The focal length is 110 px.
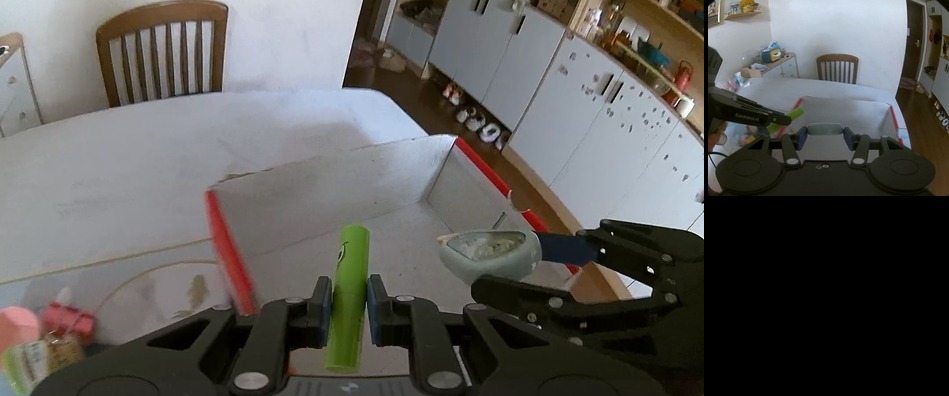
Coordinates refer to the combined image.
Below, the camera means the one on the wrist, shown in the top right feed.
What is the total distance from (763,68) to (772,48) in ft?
1.14

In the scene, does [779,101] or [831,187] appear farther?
[779,101]

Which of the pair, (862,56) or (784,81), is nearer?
(784,81)

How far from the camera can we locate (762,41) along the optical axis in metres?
1.05

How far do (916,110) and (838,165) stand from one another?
2.09 m

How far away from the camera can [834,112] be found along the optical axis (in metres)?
0.35

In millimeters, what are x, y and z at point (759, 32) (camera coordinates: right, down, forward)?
(-789, -841, 956)

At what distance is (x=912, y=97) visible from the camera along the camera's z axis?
1766 millimetres

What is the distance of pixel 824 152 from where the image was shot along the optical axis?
29.7 cm

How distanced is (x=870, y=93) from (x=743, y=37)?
127.5 cm

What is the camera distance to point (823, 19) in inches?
36.97

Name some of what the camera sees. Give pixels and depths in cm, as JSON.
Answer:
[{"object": "grey-green oval case", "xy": [825, 129], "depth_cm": 12.9}, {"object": "wooden chair", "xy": [837, 67], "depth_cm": 123.1}, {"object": "tube", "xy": [795, 114], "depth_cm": 20.7}]

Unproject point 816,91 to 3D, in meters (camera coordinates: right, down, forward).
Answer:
(-0.051, -0.065, 0.576)

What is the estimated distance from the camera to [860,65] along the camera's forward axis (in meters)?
1.14

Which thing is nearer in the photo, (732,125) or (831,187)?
(831,187)

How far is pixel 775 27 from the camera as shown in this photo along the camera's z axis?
108.9 centimetres

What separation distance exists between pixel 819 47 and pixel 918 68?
2570 mm

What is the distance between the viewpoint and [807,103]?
0.35 meters
